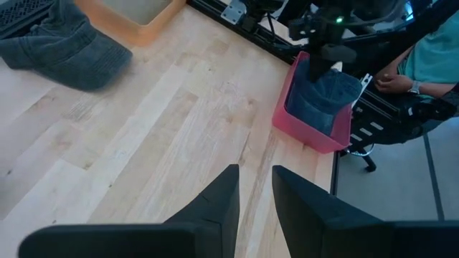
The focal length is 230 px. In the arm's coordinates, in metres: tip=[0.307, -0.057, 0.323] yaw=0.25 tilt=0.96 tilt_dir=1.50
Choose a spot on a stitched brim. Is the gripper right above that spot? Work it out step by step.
Stitched brim: pixel (87, 72)
Where the gripper would land: (154, 242)
Gap right in the image: about -0.172 m
Gap up in the image: about 0.278 m
Image right, in the arm's axes = (cos(yaw), sin(yaw)) = (cos(0.25), sin(0.25)) = (0.969, 0.247)
Image up, in the arm's axes = (-sin(yaw), cos(yaw)) = (-0.247, 0.969)
Move = gap right * image right + gap up * image up = -0.172 * (0.969, 0.247) + 0.278 * (-0.247, 0.969) = (-0.235, 0.227) m
Target = tip + move = (0.307, -0.057) + (-0.235, 0.227) = (0.072, 0.170) m
Length of the move = sqrt((-0.235)^2 + 0.227^2) = 0.327 m
Lined up (within 0.02 m)? 0.327 >= 0.02, so no
